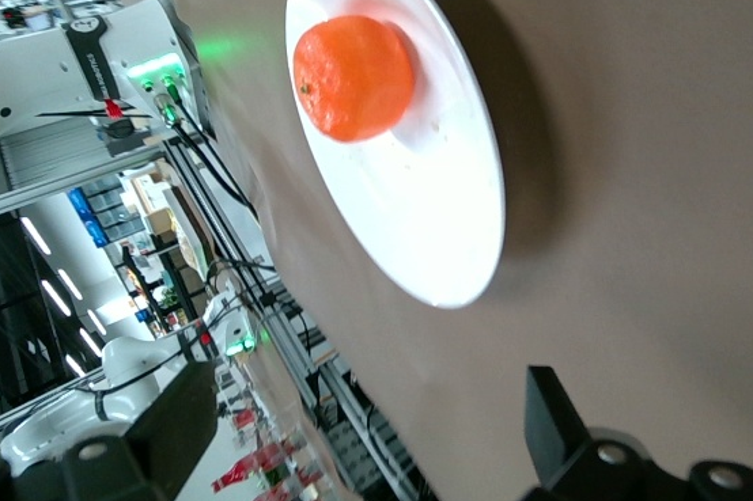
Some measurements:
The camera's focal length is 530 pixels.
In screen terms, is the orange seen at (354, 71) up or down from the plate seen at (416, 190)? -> up
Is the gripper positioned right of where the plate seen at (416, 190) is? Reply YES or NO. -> NO
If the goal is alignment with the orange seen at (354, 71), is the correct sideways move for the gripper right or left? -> left
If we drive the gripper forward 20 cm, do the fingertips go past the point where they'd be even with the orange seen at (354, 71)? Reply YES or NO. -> YES
